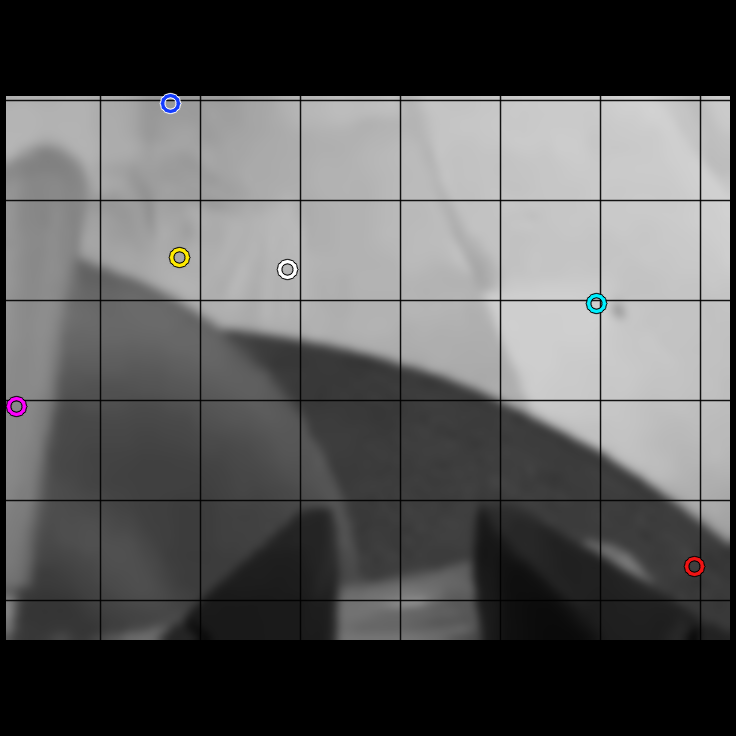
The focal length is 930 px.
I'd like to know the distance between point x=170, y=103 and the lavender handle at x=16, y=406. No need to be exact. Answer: 8 inches
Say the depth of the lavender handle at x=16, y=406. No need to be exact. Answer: 7 inches
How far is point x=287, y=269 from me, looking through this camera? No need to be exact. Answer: 11 inches
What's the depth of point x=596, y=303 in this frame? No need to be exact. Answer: 11 inches
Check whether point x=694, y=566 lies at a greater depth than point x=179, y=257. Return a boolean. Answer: False
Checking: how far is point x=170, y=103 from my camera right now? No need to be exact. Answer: 13 inches
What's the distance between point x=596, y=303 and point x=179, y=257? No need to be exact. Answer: 5 inches
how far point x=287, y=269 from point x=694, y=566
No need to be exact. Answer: 6 inches
